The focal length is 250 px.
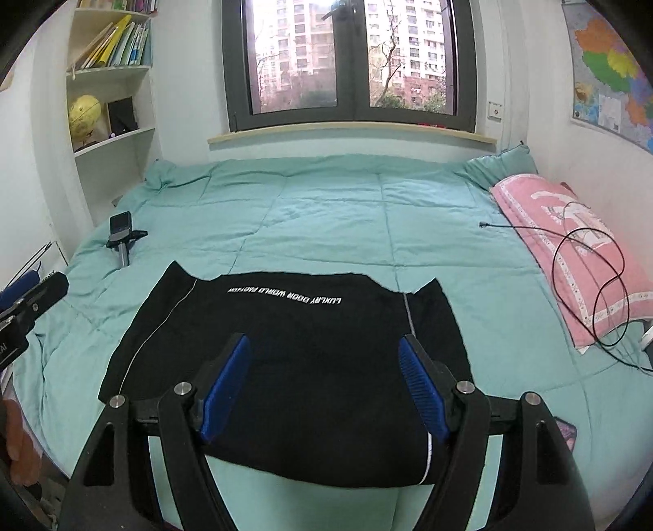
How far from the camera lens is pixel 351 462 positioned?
0.197 m

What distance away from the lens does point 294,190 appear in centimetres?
87.2

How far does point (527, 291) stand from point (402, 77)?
1034 millimetres

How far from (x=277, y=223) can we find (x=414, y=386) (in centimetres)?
66.0

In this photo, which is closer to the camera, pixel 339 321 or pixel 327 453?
pixel 327 453

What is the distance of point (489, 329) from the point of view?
0.362 m

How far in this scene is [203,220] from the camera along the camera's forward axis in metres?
0.745

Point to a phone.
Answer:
(567, 435)

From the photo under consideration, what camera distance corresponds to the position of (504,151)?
806 millimetres

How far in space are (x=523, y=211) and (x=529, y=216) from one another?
38 millimetres

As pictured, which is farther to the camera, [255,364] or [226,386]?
[255,364]

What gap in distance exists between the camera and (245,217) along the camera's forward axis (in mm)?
728

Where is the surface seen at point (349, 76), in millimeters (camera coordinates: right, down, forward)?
(107, -869, 868)

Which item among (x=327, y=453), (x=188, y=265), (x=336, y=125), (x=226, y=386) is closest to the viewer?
(x=226, y=386)

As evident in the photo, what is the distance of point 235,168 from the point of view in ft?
3.263

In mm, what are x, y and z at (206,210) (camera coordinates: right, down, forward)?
(-419, -218, 801)

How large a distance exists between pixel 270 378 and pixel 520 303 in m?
0.481

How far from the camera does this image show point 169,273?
16.06 inches
